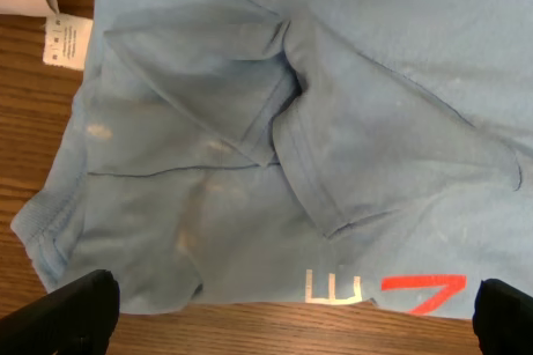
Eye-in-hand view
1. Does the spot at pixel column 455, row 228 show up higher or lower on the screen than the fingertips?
Higher.
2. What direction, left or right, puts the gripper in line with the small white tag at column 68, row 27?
Left.
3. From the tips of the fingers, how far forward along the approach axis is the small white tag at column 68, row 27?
13.2cm.
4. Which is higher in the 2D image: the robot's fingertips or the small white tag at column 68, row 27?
The small white tag at column 68, row 27.
